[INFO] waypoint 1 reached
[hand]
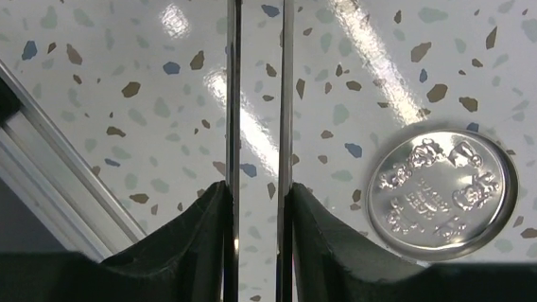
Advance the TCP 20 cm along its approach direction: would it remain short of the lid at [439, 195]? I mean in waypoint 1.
No
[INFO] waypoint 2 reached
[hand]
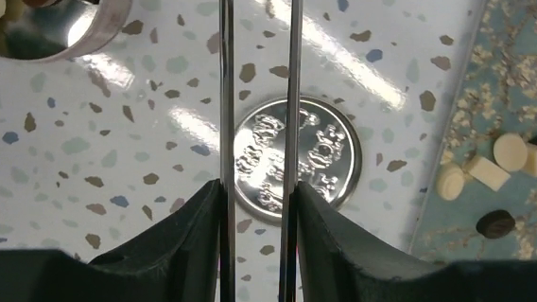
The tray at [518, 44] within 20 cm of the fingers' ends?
No
